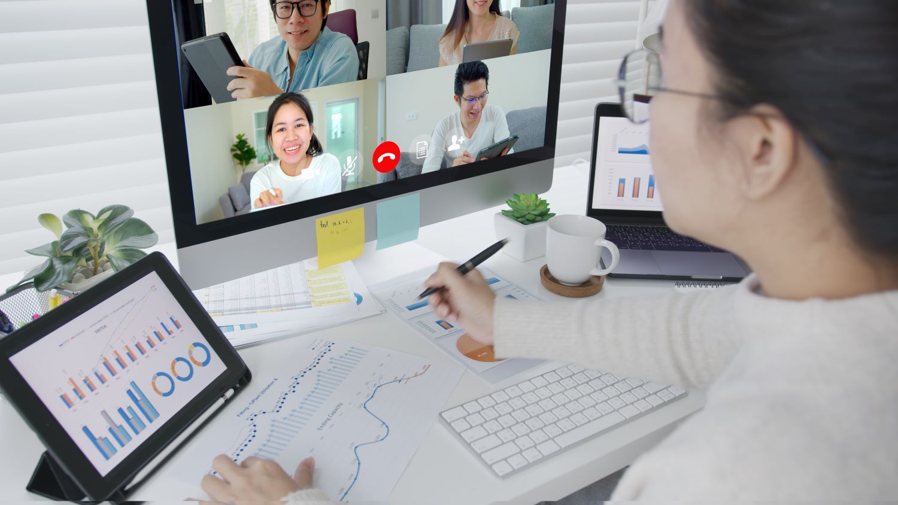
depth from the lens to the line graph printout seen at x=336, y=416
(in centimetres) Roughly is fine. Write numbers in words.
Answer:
Eighty-three centimetres.
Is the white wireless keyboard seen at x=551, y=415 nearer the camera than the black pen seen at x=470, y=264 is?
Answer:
Yes.
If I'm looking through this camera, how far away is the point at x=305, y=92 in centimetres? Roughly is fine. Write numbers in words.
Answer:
Ninety-two centimetres.
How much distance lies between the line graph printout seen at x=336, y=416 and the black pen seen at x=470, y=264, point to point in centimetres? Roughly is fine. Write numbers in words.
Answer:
Twenty-four centimetres.
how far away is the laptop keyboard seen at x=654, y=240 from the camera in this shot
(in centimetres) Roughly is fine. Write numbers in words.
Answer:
One hundred eighteen centimetres.
